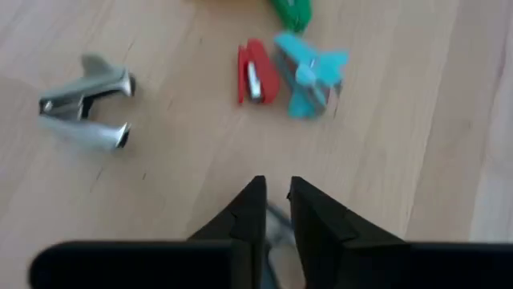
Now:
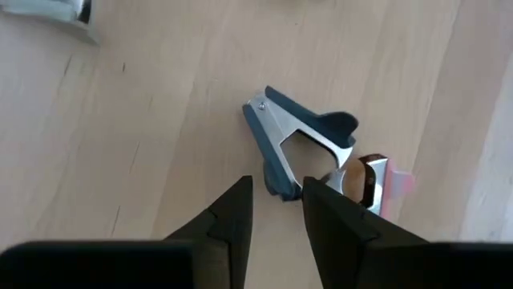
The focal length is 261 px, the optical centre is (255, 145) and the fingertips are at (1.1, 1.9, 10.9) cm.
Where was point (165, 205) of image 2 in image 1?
out of view
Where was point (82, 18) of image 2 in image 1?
[120, 145]
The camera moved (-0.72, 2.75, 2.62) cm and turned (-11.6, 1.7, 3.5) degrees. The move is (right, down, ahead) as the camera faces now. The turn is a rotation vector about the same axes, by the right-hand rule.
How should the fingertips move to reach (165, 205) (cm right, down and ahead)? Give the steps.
Match in image 1: out of view, so can't triangulate
Estimated depth ≈ 13.4 cm
Right of the camera = (x − centre x) × depth ÷ focal length = (165 − 255) × 13.4 ÷ 261 = -4.6 cm
Down from the camera = (y − centre y) × depth ÷ focal length = (205 − 145) × 13.4 ÷ 261 = 3.1 cm
From the fingertips = (right, down, depth) − fingertips = (-4.6, 3.1, 13.4) − (1.1, 1.9, 10.9) = (-5.7, 1.2, 2.5) cm
Between the fingers? no
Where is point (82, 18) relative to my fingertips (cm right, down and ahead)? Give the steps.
Match in image 1: (120, 145)
Lens distortion: small
Corrected for the turn = (120, 145) rotated by (11.6, -1.7, -3.5) degrees = (106, 100)
Parallax in y = 100 − 18 = 82 px
Pixels from centre = 100 − 145 = -45 px
Depth = (focal length × move down − pixels from centre × move ahead) ÷ parallax = (261 × 2.75 − (-45) × 2.62) ÷ 82 = (717.75 − (-117.9)) ÷ 82 = 835.65 ÷ 82 = 10.2 cm
Right of the camera = (x − centre x) × depth ÷ focal length = (82 − 255) × 10.2 ÷ 261 = -6.8 cm
Down from the camera = (y − centre y) × depth ÷ focal length = (18 − 145) × 10.2 ÷ 261 = -5.0 cm
From the fingertips = (right, down, depth) − fingertips = (-6.8, -5.0, 10.2) − (1.1, 1.9, 10.9) = (-7.9, -6.9, -0.7) cm
Between the fingers? no
